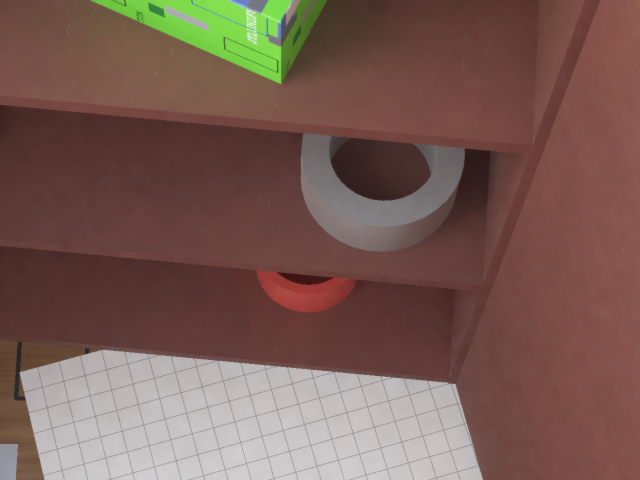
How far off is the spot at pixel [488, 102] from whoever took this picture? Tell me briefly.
It's 0.88 m away.
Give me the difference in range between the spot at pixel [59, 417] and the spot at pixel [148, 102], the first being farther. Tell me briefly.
About 0.43 m further away.
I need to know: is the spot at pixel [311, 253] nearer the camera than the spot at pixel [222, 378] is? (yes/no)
Yes
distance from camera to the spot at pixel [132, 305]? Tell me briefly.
I'd estimate 1.33 m.
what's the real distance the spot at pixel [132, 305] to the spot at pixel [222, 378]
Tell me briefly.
Approximately 0.10 m.
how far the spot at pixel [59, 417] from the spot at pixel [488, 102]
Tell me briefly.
It's about 0.58 m.
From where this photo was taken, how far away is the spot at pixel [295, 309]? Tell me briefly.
Somewhere near 1.32 m.
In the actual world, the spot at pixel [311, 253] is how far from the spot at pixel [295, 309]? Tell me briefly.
Just about 0.23 m.
